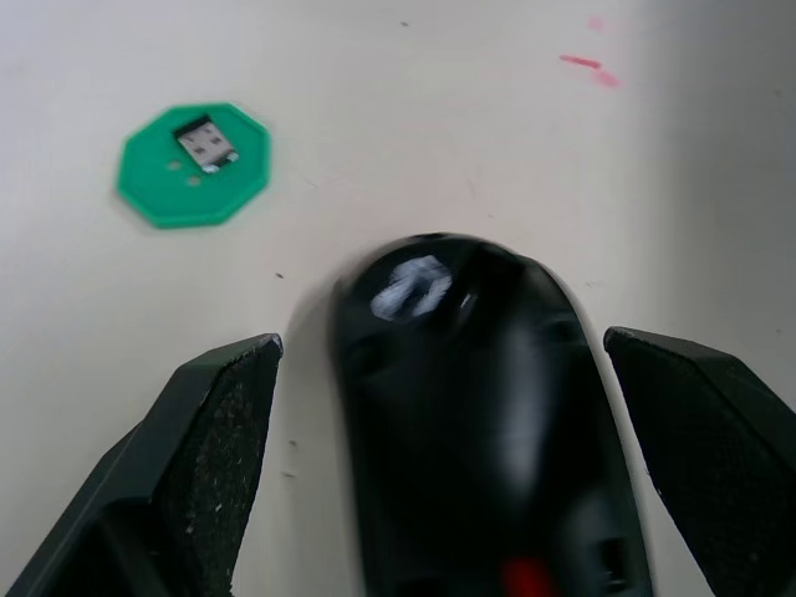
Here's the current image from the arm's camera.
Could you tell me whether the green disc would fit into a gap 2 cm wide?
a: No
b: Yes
a
